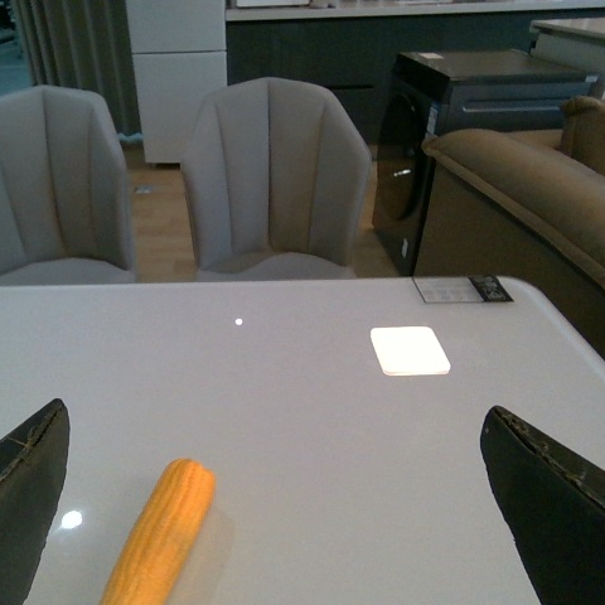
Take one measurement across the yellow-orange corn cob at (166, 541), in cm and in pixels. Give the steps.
Real size ≈ 4.9 cm
Opposite edges: (133, 525), (189, 552)
Size in the image = √((189 - 133)² + (552 - 525)²) = 62 px
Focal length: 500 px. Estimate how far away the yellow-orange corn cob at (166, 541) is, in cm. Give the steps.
Depth = focal length × real size / size in the image = 500 × 4.9 / 62 = 39.5 cm
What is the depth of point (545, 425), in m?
0.560
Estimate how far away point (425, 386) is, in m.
0.617
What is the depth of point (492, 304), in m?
0.767
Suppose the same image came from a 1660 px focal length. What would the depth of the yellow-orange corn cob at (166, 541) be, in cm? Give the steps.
Depth = focal length × real size / size in the image = 1660 × 4.9 / 62 = 131.2 cm
